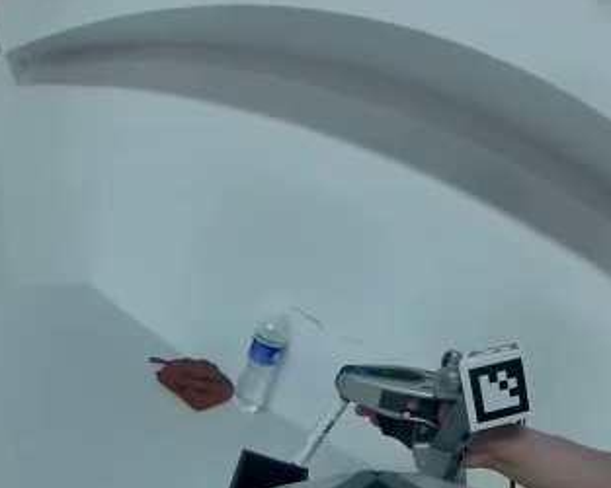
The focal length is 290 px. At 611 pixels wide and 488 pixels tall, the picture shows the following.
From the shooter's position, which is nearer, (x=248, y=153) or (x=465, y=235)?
(x=465, y=235)

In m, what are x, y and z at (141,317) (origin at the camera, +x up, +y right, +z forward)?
(-0.167, -0.429, 0.725)

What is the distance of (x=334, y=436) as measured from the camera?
1.654 ft

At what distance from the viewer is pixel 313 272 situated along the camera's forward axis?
0.563 meters

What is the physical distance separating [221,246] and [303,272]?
19.8cm

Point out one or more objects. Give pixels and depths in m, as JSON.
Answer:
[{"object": "black pen holder", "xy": [264, 475], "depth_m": 0.275}]

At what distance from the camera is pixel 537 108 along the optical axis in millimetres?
367

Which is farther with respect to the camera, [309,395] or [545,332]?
[309,395]

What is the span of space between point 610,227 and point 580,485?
0.443 metres

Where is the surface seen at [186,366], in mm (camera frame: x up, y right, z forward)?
(-242, -260, 580)

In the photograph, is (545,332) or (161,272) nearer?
(545,332)

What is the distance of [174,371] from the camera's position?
54.4cm

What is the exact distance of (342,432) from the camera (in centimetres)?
49.9

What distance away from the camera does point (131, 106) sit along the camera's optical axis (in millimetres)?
846

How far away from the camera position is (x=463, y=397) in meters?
0.205

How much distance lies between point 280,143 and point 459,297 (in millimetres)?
463

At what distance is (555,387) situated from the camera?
0.359 m

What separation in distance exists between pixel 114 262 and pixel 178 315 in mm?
282
